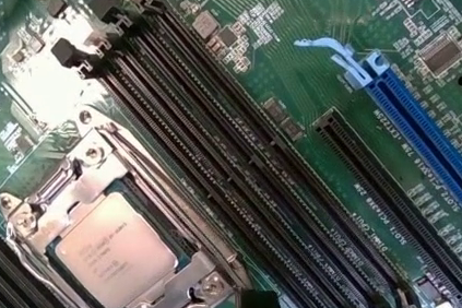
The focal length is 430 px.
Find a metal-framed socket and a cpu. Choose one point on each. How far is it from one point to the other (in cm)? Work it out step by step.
Metal-framed socket: at (59, 194), depth ≈ 17.3 cm
Cpu: at (117, 255), depth ≈ 17.3 cm
Difference in the image plane ≈ 3.4 cm
Depth difference = 17.3 − 17.3 = 0.0 cm
Straight-line distance = √(difference in the image plane² + depth difference²) = √(3.4² + 0.0²) = 3.4 cm
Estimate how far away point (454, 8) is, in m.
0.131
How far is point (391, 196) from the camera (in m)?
0.140
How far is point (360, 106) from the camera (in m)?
0.145
